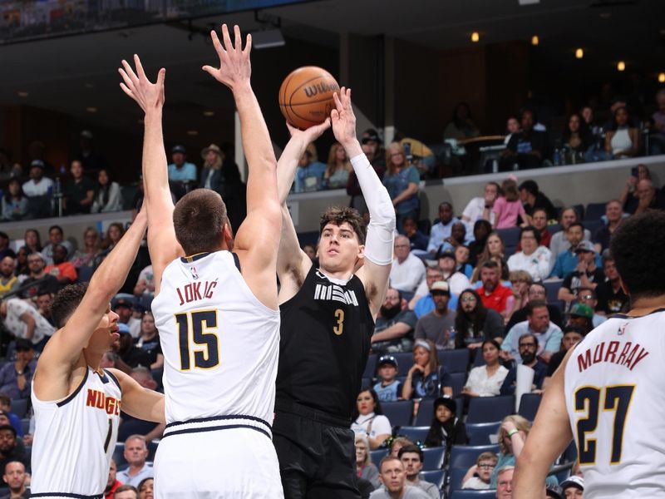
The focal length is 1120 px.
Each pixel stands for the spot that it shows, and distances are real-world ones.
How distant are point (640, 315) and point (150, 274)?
44.0 feet

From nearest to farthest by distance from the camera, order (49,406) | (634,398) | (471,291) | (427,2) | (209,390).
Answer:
(634,398) → (209,390) → (49,406) → (471,291) → (427,2)

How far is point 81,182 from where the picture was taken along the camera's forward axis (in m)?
20.7

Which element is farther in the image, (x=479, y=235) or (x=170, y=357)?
(x=479, y=235)

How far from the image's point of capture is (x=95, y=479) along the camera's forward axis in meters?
5.18

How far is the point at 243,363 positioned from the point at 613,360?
1.45 metres

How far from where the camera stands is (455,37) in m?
21.4

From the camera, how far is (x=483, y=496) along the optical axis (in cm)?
875

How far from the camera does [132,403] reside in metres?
5.55

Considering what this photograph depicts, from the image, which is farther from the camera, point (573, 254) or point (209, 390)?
point (573, 254)

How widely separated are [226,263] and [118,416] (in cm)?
147

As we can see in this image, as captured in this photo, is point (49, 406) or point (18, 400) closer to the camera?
point (49, 406)

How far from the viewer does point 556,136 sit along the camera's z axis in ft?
55.4

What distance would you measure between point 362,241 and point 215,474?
1910mm

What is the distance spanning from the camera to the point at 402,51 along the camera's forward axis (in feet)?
69.9

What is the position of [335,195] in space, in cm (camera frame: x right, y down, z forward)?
(5, -87, 1831)

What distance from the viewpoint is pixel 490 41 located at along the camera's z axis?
2212cm

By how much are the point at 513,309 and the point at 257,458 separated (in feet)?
27.7

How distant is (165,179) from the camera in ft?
16.2

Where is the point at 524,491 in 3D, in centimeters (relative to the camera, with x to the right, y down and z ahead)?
(61, 77, 359)

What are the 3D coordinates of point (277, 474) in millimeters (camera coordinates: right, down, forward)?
(-212, 861, 4301)

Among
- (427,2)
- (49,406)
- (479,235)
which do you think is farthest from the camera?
(427,2)

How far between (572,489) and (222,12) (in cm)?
1249
